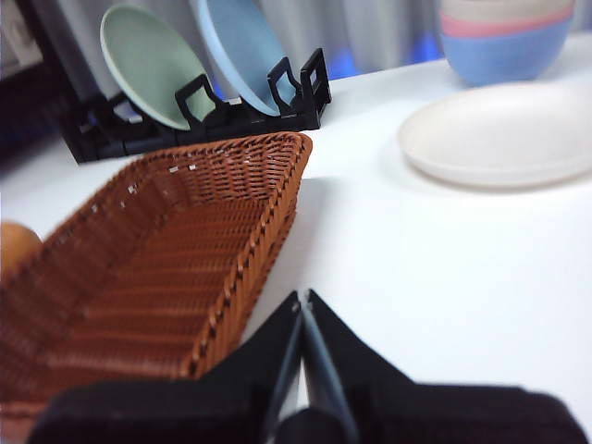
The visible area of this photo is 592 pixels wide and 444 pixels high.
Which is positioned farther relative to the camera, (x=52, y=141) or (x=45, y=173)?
(x=52, y=141)

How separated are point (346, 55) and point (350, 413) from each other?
780 millimetres

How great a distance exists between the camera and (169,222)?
0.436m

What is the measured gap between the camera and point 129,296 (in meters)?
0.343

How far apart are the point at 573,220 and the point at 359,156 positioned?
232 millimetres

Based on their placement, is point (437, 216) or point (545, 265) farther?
point (437, 216)

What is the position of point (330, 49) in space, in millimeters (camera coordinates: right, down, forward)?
(50, -314, 767)

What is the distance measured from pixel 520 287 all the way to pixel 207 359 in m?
0.195

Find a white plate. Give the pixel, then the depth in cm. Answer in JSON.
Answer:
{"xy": [503, 130], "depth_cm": 43.5}

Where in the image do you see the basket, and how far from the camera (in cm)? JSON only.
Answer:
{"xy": [158, 268], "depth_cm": 36.9}

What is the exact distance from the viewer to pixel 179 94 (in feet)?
2.017

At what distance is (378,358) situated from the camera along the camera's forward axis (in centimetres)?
8.9

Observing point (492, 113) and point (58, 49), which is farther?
point (58, 49)

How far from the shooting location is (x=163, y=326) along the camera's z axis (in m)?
0.305

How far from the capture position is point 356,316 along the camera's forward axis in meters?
0.276

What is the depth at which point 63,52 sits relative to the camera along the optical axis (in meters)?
0.850

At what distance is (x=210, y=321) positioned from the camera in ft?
0.723

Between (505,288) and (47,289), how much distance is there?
1.068 ft

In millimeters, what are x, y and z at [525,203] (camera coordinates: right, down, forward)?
(178, -14, 335)
